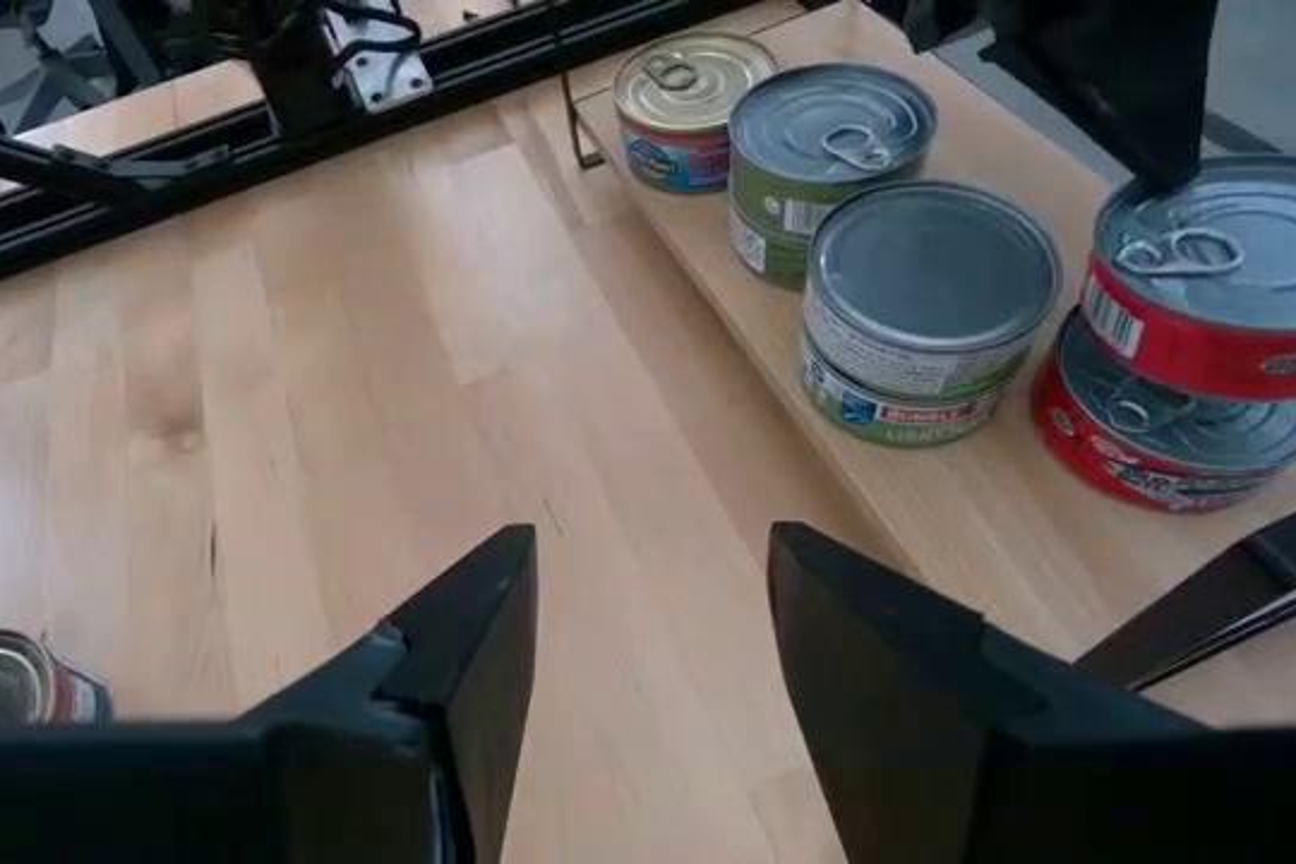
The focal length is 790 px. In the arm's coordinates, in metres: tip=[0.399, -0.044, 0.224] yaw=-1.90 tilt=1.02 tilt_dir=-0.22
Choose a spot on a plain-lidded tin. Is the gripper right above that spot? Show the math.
Plain-lidded tin: pixel (1215, 260)
Going straight down, the gripper lands at: (704, 844)
Error right in the picture ≈ 0.179 m
Error up in the picture ≈ 0.137 m
Picture right, in the arm's axes = (cos(yaw), sin(yaw)) = (cos(-1.90), sin(-1.90)) = (-0.323, -0.946)
Picture up, in the arm's axes = (-sin(yaw), cos(yaw)) = (0.946, -0.323)
Move = error right * picture right + error up * picture up = 0.179 * (-0.323, -0.946) + 0.137 * (0.946, -0.323) = (0.072, -0.214) m
Goal = tip + move = (0.399, -0.044) + (0.072, -0.214) = (0.471, -0.258) m
Length of the move = sqrt(0.072^2 + (-0.214)^2) = 0.226 m
Lined up (within 0.02 m)? 0.226 >= 0.02, so no
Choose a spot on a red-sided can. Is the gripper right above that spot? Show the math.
Red-sided can: pixel (1179, 452)
Going straight down, the gripper lands at: (704, 844)
Error right in the picture ≈ 0.174 m
Error up in the picture ≈ 0.101 m
Picture right, in the arm's axes = (cos(yaw), sin(yaw)) = (cos(-1.90), sin(-1.90)) = (-0.323, -0.946)
Picture up, in the arm's axes = (-sin(yaw), cos(yaw)) = (0.946, -0.323)
Move = error right * picture right + error up * picture up = 0.174 * (-0.323, -0.946) + 0.101 * (0.946, -0.323) = (0.039, -0.197) m
Goal = tip + move = (0.399, -0.044) + (0.039, -0.197) = (0.438, -0.241) m
Length of the move = sqrt(0.039^2 + (-0.197)^2) = 0.201 m
Lined up (within 0.02 m)? 0.201 >= 0.02, so no
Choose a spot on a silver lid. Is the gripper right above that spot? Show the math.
Silver lid: pixel (831, 123)
Going straight down, the gripper lands at: (704, 844)
Error right in the picture ≈ 0.086 m
Error up in the picture ≈ 0.256 m
Picture right, in the arm's axes = (cos(yaw), sin(yaw)) = (cos(-1.90), sin(-1.90)) = (-0.323, -0.946)
Picture up, in the arm's axes = (-sin(yaw), cos(yaw)) = (0.946, -0.323)
Move = error right * picture right + error up * picture up = 0.086 * (-0.323, -0.946) + 0.256 * (0.946, -0.323) = (0.214, -0.164) m
Goal = tip + move = (0.399, -0.044) + (0.214, -0.164) = (0.613, -0.208) m
Length of the move = sqrt(0.214^2 + (-0.164)^2) = 0.270 m
Lined up (within 0.02 m)? 0.270 >= 0.02, so no
